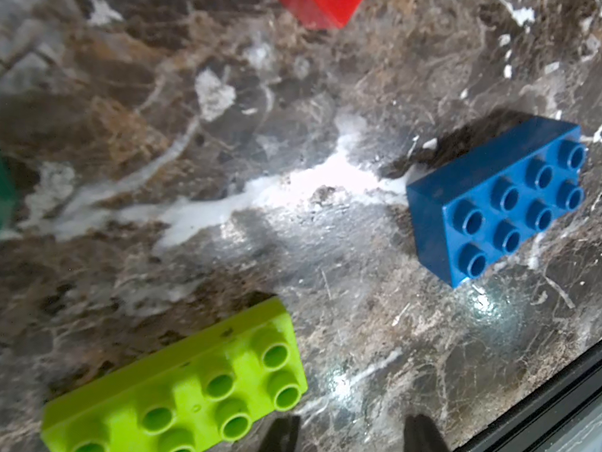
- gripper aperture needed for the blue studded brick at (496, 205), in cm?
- 3.5 cm
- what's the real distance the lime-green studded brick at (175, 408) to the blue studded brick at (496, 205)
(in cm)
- 10.9 cm
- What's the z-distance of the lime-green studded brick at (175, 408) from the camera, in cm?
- 10.4 cm
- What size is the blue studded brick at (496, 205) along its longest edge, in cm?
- 7.1 cm
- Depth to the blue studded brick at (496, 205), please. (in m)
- 0.130 m
